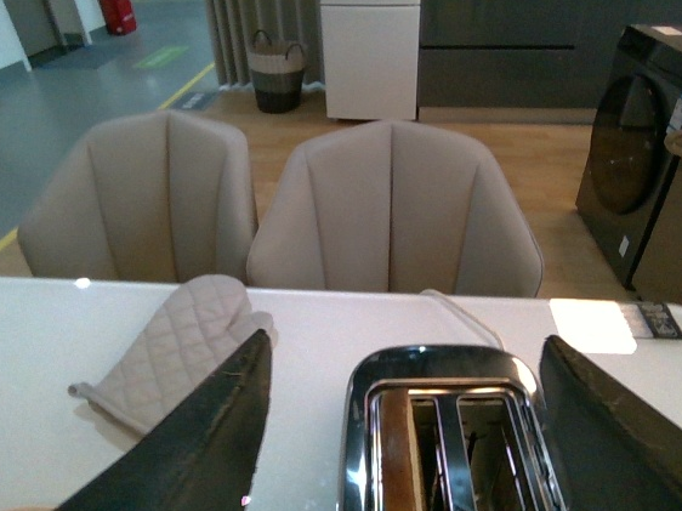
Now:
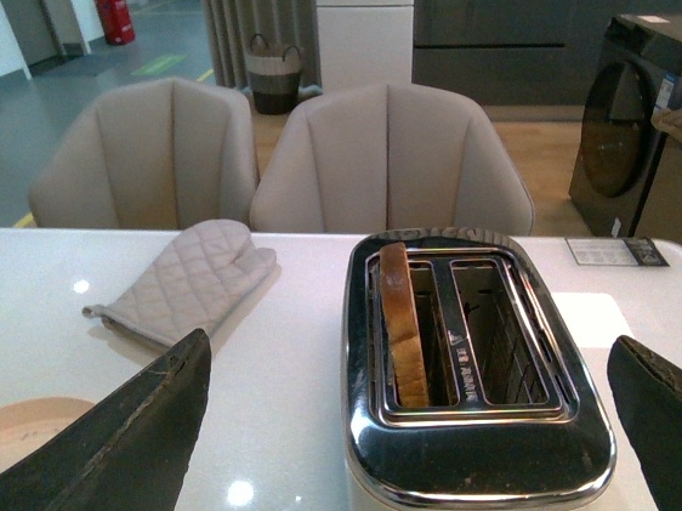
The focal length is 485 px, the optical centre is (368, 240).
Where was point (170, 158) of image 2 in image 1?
[165, 195]
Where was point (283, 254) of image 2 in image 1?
[280, 317]
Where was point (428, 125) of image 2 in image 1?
[435, 170]
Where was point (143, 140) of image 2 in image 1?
[138, 176]
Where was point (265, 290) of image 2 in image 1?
hidden
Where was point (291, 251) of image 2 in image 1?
[289, 314]
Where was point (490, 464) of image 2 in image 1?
out of view
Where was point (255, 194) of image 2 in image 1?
[252, 243]
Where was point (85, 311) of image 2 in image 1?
[71, 389]
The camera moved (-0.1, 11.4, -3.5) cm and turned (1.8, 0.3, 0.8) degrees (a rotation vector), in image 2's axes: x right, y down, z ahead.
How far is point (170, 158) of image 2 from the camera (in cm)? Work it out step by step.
Same point in image 1: (165, 195)
Lens distortion: small
Corrected for the turn = (165, 195) rotated by (-1.8, -0.3, -0.8) degrees = (162, 213)
Disparity in y = 213 - 158 = 55 px
Pixels from centre = 213 - 240 = -27 px
Depth = (focal length × move down - pixels from centre × move ahead) / disparity = (485 × 11.4 - (-27) × (-3.5)) / 55 = (5529 - 94.5) / 55 = 5434.5 / 55 = 98.8 cm
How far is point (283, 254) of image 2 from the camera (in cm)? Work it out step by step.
Same point in image 1: (280, 317)
Lens distortion: small
Corrected for the turn = (280, 317) rotated by (-1.8, -0.3, -0.8) degrees = (278, 334)
Disparity in y = 334 - 254 = 80 px
Pixels from centre = 334 - 240 = 94 px
Depth = (focal length × move down - pixels from centre × move ahead) / disparity = (485 × 11.4 - 94 × (-3.5)) / 80 = (5529 - (-329)) / 80 = 5858 / 80 = 73.2 cm
